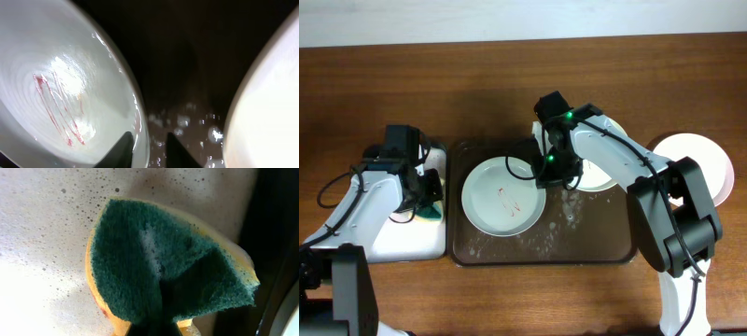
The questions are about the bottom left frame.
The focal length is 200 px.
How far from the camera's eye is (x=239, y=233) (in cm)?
12.6

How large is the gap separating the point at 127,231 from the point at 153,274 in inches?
0.92

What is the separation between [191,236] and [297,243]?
0.088 metres

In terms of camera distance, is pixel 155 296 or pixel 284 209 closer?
pixel 155 296

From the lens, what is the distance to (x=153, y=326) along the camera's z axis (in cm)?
7.5

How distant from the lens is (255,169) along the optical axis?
112 mm

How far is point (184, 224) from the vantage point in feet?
0.309

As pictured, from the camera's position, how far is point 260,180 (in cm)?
11.5

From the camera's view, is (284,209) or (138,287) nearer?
(138,287)

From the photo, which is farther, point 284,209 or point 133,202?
point 284,209

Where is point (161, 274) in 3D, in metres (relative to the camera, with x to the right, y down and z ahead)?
(0.006, 0.011, 0.094)

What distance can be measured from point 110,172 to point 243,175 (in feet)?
0.246

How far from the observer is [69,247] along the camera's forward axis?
11.5cm

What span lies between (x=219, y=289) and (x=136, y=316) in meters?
0.039

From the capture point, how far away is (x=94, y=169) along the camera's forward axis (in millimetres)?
105

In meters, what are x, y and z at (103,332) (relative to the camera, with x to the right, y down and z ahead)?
(-0.030, 0.053, 0.131)

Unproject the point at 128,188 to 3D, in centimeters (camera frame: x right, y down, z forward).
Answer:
(-1.1, -3.5, 10.9)

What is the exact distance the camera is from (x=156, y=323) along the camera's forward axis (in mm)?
78

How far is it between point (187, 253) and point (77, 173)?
2.77 inches

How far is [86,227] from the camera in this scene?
0.369 feet

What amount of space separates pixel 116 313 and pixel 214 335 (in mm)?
87
